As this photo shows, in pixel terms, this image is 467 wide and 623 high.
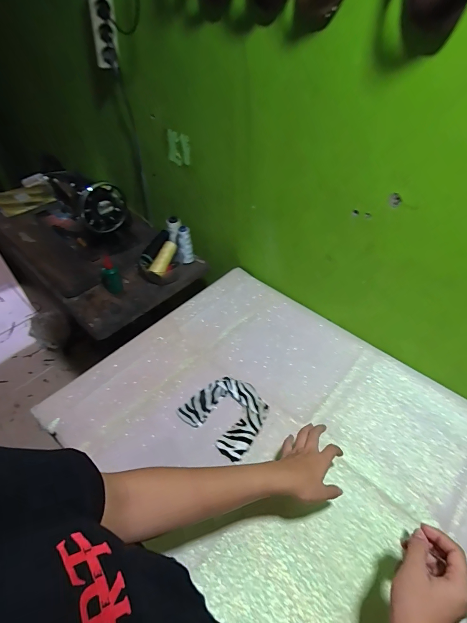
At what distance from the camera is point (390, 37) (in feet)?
1.470

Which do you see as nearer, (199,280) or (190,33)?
(190,33)

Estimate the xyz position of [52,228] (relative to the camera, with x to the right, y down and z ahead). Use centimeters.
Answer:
(-56.9, -26.0, 104.0)

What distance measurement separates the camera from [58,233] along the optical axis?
40.67 inches

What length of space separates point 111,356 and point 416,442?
2.115 feet

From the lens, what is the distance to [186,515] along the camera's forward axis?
37.2cm

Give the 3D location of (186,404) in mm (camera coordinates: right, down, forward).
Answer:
(-96, 187, 669)

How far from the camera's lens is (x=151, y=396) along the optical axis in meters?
0.679

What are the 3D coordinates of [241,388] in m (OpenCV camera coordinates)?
(0.017, 0.159, 0.685)

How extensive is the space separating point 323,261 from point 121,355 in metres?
0.502

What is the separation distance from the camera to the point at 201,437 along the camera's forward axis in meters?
0.619

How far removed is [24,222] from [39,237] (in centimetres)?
10.2

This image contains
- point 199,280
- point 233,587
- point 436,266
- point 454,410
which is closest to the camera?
point 233,587

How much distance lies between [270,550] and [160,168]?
1.038m

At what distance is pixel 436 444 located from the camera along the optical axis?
2.032 feet

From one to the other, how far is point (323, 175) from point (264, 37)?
248mm

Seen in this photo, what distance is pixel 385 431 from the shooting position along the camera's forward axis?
2.075 ft

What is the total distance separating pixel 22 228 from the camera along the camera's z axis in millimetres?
1039

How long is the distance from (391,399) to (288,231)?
43.6 cm

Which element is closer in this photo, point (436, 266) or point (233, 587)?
point (233, 587)

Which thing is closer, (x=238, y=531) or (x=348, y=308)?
(x=238, y=531)

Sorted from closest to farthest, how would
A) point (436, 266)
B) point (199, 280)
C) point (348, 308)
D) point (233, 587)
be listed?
point (233, 587), point (436, 266), point (348, 308), point (199, 280)

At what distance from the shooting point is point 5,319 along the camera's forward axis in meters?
1.770
